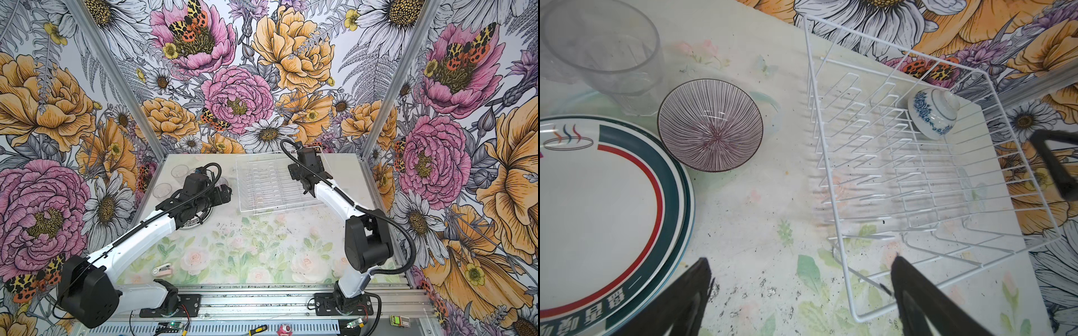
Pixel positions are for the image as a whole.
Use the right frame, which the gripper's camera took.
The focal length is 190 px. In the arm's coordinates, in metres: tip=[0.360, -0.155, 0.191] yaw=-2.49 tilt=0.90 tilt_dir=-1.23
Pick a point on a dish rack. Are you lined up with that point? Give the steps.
Dish rack: pixel (904, 174)
Where the gripper would land if lowered straight down: (751, 252)
Error right in the picture ~ 0.302 m
Error up in the picture ~ 0.133 m
Picture right, in the arm's axes = (cos(yaw), sin(yaw)) = (cos(-2.49), sin(-2.49)) = (-0.795, -0.606)
Picture up, in the arm's axes = (-sin(yaw), cos(yaw)) = (0.606, -0.795)
Move = error right * picture right + error up * picture up = 0.302 * (-0.795, -0.606) + 0.133 * (0.606, -0.795) = (-0.159, -0.289) m
Target = tip + move = (0.360, -0.155) + (-0.159, -0.289) = (0.201, -0.444) m
Distance to move = sqrt((-0.159)**2 + (-0.289)**2) = 0.330 m
Lined up (within 0.02 m)? 0.330 >= 0.02, so no
